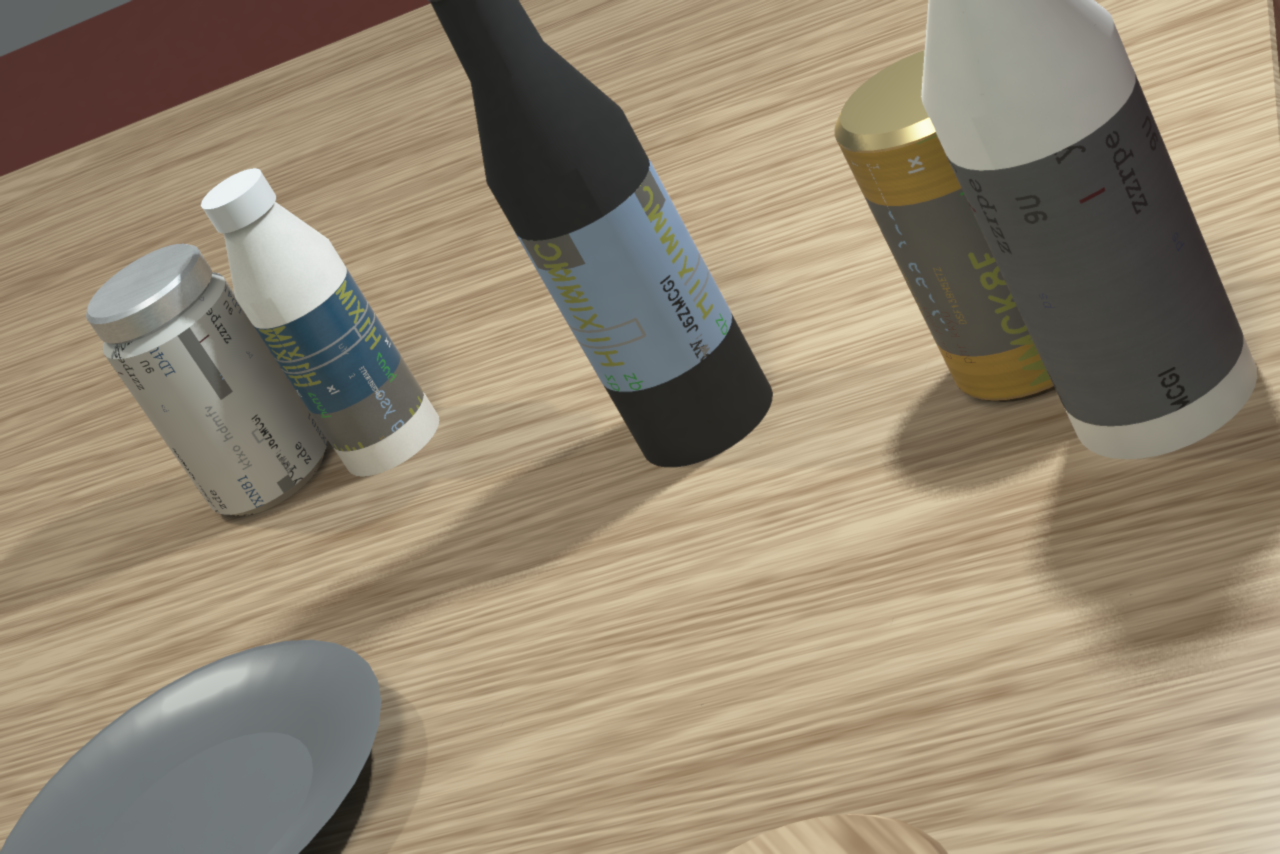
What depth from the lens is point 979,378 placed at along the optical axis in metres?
0.898

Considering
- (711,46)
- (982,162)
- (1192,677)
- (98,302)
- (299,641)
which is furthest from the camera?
(711,46)

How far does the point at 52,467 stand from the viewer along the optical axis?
128.2 cm

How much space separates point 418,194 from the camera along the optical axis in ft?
4.446

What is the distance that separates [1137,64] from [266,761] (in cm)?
49.0

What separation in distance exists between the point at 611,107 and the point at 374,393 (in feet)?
0.718

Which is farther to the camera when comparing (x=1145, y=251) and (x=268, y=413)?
(x=268, y=413)

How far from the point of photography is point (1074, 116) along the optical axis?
76.8cm

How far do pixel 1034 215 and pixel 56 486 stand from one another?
648 mm

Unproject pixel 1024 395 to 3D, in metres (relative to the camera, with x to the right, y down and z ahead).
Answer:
(0.143, -0.012, 0.894)

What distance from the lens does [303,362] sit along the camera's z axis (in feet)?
3.505

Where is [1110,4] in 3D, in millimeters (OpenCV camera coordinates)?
(222, -200, 1139)

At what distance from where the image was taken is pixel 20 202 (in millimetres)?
1697

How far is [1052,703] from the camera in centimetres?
75.4

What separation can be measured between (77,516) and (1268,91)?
0.614m

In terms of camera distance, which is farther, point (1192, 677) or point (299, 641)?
point (299, 641)

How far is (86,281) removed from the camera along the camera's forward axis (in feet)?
4.911
